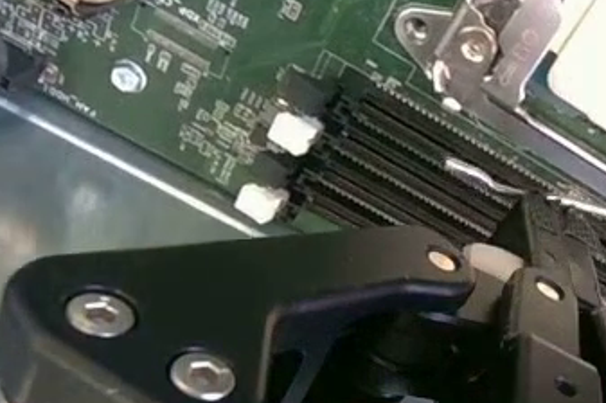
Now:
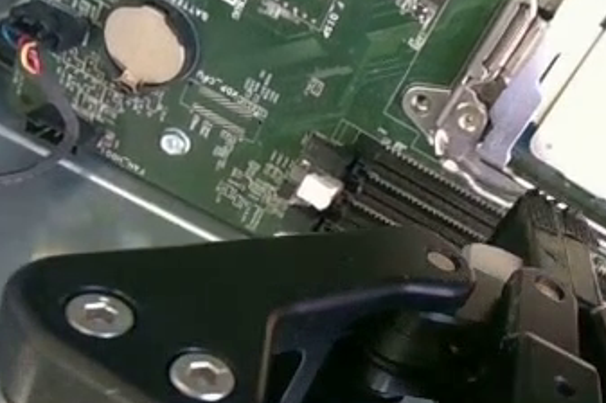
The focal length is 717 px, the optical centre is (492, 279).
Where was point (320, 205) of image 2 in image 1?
[297, 152]
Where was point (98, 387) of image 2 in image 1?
on the gripper
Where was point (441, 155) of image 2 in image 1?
[441, 93]
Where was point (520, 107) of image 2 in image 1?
[536, 31]
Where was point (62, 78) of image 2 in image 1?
out of view
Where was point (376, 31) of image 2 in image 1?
out of view
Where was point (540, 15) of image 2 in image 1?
out of view
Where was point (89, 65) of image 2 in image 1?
out of view
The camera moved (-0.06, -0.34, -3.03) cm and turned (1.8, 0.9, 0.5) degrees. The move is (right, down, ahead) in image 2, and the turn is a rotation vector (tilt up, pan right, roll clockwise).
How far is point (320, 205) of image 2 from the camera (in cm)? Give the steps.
Match in image 1: (297, 152)
Lens distortion: small
Corrected for the turn = (297, 152) rotated by (-1.8, -0.9, -0.5) degrees = (285, 176)
Disparity in x = 285 - 320 = -35 px
Pixels from centre = 285 - 492 = -207 px
Depth = (focal length * move right - pixels from centre * move ahead) / disparity = (717 * (-0.06) - (-207) * (-3.03)) / (-35) = (-43.02 - 627.21) / (-35) = -670.23 / (-35) = 19.1 cm
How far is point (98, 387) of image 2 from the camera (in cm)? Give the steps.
Match in image 1: it moves with the camera, so can't triangulate
Depth ~ 6.4 cm
